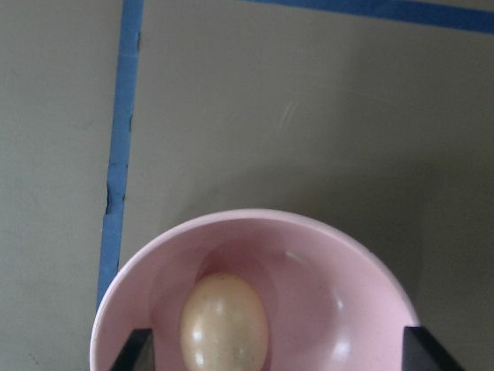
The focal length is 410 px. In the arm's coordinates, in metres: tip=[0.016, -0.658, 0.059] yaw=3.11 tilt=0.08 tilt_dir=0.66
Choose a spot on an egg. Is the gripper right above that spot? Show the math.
Egg: at (224, 325)
Going straight down, the gripper lands at: (273, 287)
Offset right in the picture: about -0.023 m
Offset up in the picture: about -0.007 m
Picture right, in the arm's axes = (cos(yaw), sin(yaw)) = (cos(3.11), sin(3.11)) = (-1.000, 0.032)
Picture up, in the arm's axes = (-sin(yaw), cos(yaw)) = (-0.032, -1.000)
Move = offset right * picture right + offset up * picture up = -0.023 * (-1.000, 0.032) + (-0.007) * (-0.032, -1.000) = (0.023, 0.006) m
Target = tip + move = (0.016, -0.658) + (0.023, 0.006) = (0.039, -0.652) m
Distance to move = sqrt(0.023^2 + 0.006^2) = 0.024 m
Lined up (within 0.02 m)? 0.024 >= 0.02, so no
